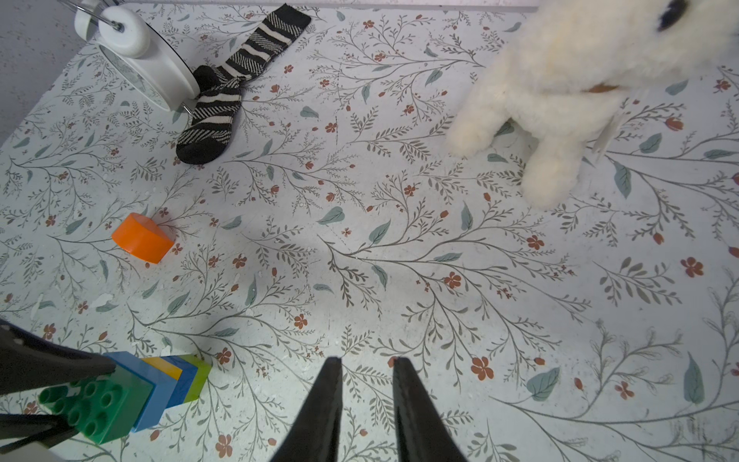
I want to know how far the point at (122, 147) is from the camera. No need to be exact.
I'd estimate 0.42 m.
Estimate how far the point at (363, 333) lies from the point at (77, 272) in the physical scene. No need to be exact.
It comes to 0.40 m.
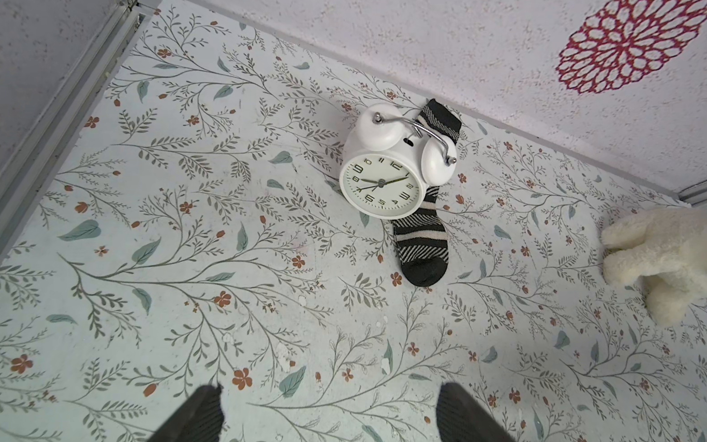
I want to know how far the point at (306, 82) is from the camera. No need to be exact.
I'd estimate 0.45 m.
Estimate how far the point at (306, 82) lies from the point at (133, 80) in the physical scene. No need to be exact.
It comes to 0.22 m.
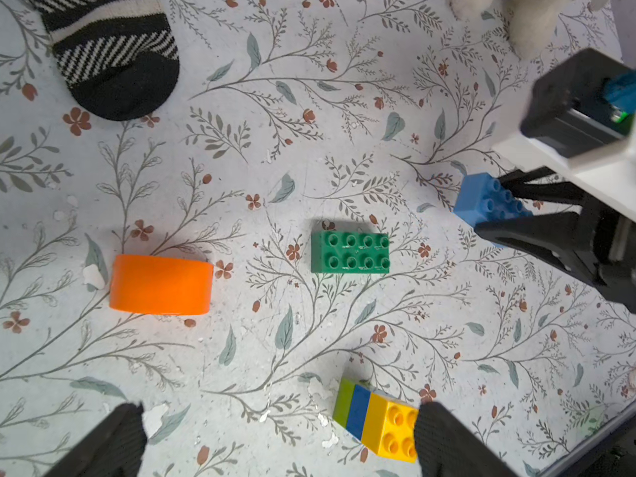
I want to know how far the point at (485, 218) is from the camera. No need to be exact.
I'd estimate 0.27 m.
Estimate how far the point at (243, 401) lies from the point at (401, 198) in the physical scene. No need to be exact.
It comes to 0.21 m.
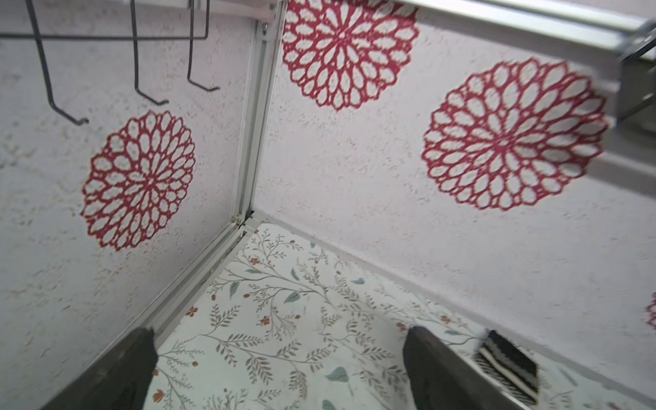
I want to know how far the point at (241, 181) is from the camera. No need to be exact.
I'd estimate 0.53 m.
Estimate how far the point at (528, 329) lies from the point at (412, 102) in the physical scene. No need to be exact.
It comes to 0.43 m.
